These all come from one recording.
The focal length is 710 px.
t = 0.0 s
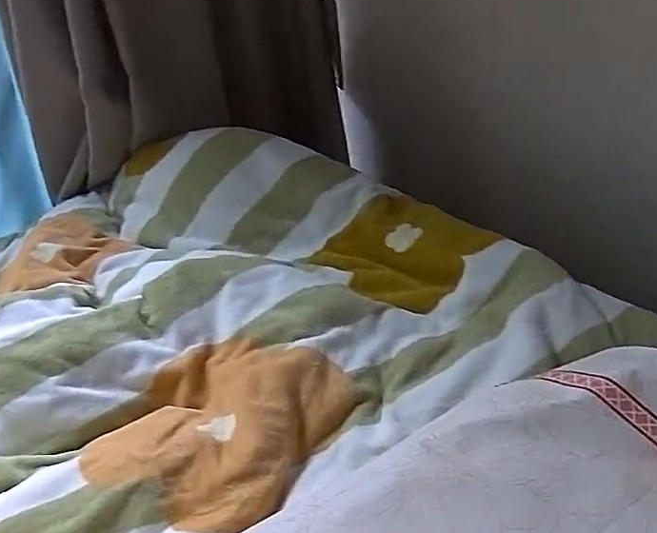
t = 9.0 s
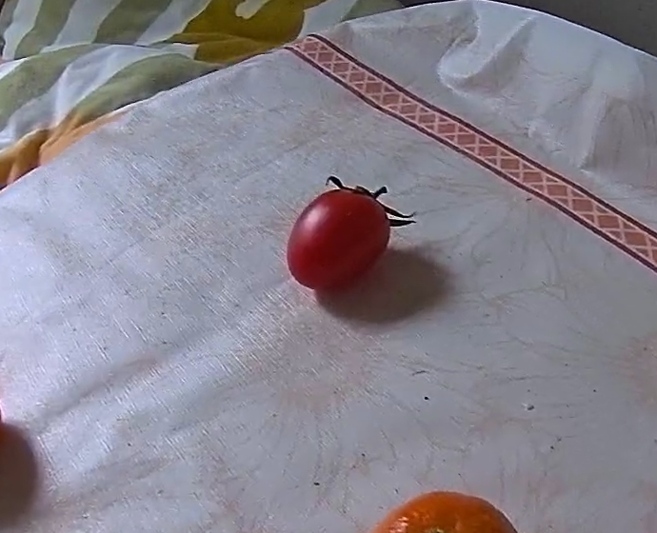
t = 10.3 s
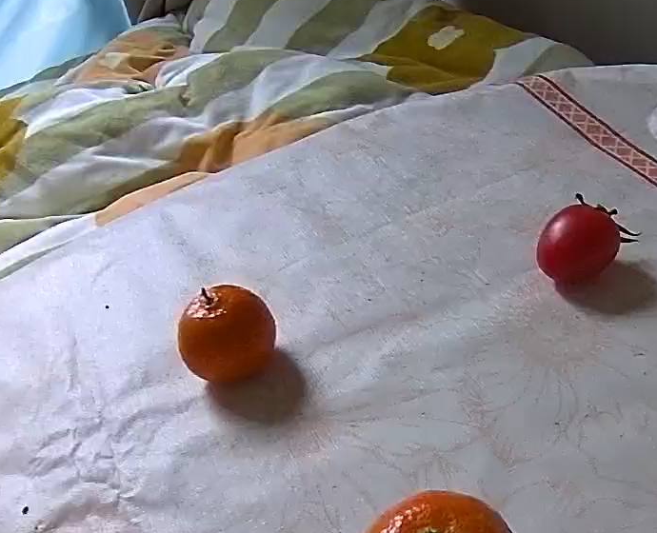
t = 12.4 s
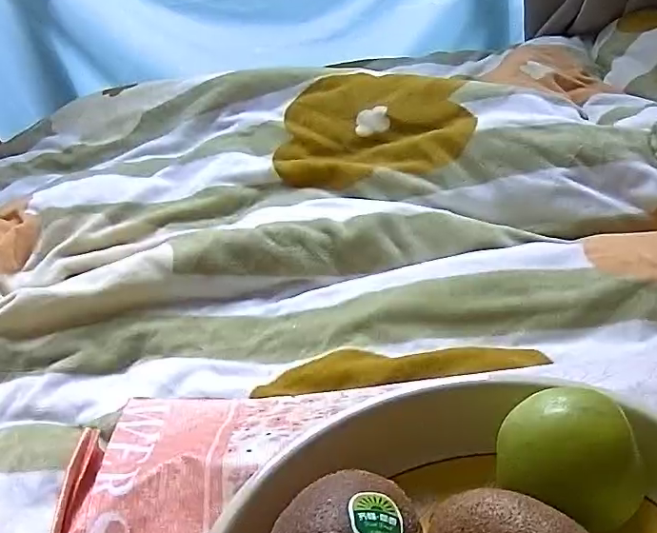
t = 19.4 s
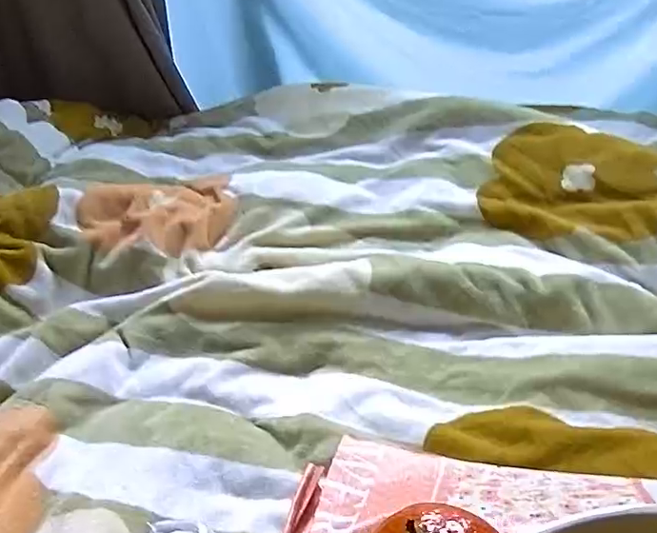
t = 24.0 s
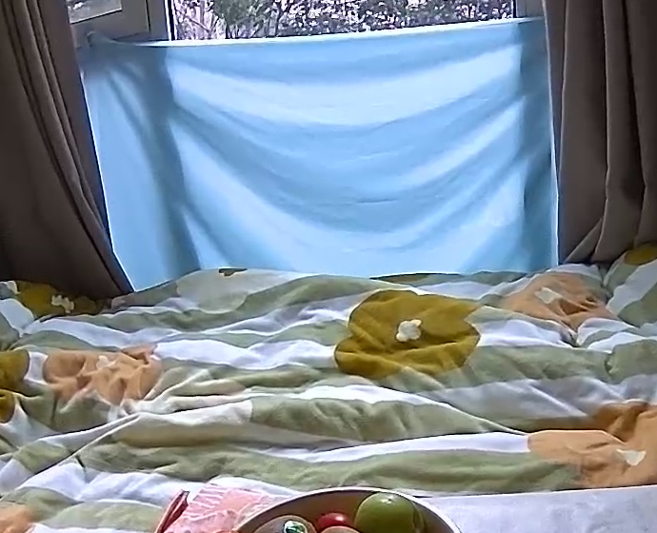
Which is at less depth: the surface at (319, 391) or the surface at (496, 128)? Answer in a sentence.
Comparing how far the surface at (319, 391) and the surface at (496, 128) are from the camera, the nearer is the surface at (319, 391).
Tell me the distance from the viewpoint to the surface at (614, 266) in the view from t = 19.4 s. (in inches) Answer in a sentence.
Looking through the camera, the surface at (614, 266) in the view from t = 19.4 s is about 30.0 inches away.
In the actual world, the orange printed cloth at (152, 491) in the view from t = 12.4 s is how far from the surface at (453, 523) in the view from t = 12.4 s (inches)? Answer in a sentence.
A straight line from the orange printed cloth at (152, 491) in the view from t = 12.4 s to the surface at (453, 523) in the view from t = 12.4 s would be 5.8 inches long.
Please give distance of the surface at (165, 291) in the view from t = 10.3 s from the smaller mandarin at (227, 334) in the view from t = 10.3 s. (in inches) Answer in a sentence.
The distance from the surface at (165, 291) in the view from t = 10.3 s to the smaller mandarin at (227, 334) in the view from t = 10.3 s is 3.1 inches.
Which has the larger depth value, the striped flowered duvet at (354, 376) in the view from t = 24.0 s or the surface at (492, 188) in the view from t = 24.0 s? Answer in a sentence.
Of the striped flowered duvet at (354, 376) in the view from t = 24.0 s and the surface at (492, 188) in the view from t = 24.0 s, the camera is farther from the surface at (492, 188) in the view from t = 24.0 s.
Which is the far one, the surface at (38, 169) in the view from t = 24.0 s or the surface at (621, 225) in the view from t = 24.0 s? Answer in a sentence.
Of the surface at (38, 169) in the view from t = 24.0 s and the surface at (621, 225) in the view from t = 24.0 s, the more distant from the viewpoint is the surface at (38, 169) in the view from t = 24.0 s.
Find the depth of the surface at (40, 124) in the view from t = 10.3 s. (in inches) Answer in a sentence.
In camera coordinates, the surface at (40, 124) in the view from t = 10.3 s has a depth of 34.1 inches.
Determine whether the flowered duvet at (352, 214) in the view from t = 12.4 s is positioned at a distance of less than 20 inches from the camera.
No
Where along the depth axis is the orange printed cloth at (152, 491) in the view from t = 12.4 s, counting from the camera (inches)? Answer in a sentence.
The distance from the camera to the orange printed cloth at (152, 491) in the view from t = 12.4 s is 11.3 inches.
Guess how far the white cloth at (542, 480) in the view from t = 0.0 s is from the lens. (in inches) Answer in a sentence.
The picture puts the white cloth at (542, 480) in the view from t = 0.0 s at a depth of 14.1 inches.
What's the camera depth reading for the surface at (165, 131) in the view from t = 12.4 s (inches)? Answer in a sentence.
Along the camera's viewing axis, the surface at (165, 131) in the view from t = 12.4 s is 41.5 inches out.
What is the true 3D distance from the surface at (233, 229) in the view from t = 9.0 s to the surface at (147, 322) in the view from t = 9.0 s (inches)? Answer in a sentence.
Taking depth into account, the surface at (233, 229) in the view from t = 9.0 s and the surface at (147, 322) in the view from t = 9.0 s are 2.0 inches apart.
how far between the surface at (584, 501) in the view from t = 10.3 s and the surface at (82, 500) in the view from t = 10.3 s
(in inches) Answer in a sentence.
The direct distance between the surface at (584, 501) in the view from t = 10.3 s and the surface at (82, 500) in the view from t = 10.3 s works out to 6.8 inches.
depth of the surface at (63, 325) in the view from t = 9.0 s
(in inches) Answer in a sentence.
The surface at (63, 325) in the view from t = 9.0 s is at a depth of 9.8 inches.
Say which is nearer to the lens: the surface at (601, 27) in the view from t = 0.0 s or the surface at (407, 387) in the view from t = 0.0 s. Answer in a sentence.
Of the surface at (601, 27) in the view from t = 0.0 s and the surface at (407, 387) in the view from t = 0.0 s, the camera is closer to the surface at (407, 387) in the view from t = 0.0 s.
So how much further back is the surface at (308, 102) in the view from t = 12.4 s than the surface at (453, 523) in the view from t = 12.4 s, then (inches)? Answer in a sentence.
The range offset of the surface at (308, 102) in the view from t = 12.4 s beyond the surface at (453, 523) in the view from t = 12.4 s is 30.7 inches.
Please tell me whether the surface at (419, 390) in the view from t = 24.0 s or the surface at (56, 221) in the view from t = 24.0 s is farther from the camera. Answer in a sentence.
Of the surface at (419, 390) in the view from t = 24.0 s and the surface at (56, 221) in the view from t = 24.0 s, the one farther from the camera is the surface at (56, 221) in the view from t = 24.0 s.
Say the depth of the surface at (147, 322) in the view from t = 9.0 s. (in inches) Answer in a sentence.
The estimated depth of the surface at (147, 322) in the view from t = 9.0 s from the camera is 9.5 inches.
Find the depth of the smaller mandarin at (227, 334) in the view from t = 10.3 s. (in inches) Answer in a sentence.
From where the picture was taken, the smaller mandarin at (227, 334) in the view from t = 10.3 s is about 10.0 inches away.
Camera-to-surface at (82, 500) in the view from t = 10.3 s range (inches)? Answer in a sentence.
The distance between the lens and the surface at (82, 500) in the view from t = 10.3 s is 9.2 inches.
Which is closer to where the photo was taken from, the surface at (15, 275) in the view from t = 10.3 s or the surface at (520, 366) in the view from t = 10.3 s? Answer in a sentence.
The surface at (15, 275) in the view from t = 10.3 s and the surface at (520, 366) in the view from t = 10.3 s differ in depth, and the closer of them is the surface at (520, 366) in the view from t = 10.3 s.
